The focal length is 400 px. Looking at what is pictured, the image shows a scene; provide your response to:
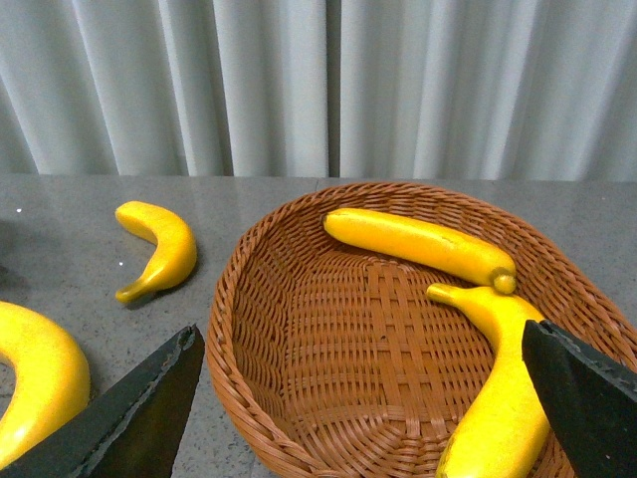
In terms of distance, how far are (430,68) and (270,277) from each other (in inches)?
15.76

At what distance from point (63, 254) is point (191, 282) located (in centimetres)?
17.2

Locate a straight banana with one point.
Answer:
(418,244)

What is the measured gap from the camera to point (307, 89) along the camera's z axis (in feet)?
1.927

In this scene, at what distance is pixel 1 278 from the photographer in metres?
0.405

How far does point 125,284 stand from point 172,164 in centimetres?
36.3

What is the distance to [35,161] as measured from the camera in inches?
26.84

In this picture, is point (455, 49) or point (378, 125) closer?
point (455, 49)

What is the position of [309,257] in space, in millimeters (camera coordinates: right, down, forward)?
(-10, 13, 397)

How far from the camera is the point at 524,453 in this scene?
0.631 ft

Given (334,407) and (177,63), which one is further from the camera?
(177,63)

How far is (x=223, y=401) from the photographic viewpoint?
192 millimetres

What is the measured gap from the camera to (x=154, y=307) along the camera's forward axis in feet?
1.184

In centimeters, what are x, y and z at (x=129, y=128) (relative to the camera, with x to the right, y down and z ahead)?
(-30.8, -18.8, 64.2)

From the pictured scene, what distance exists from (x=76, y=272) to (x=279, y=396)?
287 mm

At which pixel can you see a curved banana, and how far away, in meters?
(498, 399), 0.216 meters

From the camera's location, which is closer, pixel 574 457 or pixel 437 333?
pixel 574 457

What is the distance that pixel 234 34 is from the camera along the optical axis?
0.556m

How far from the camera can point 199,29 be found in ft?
1.900
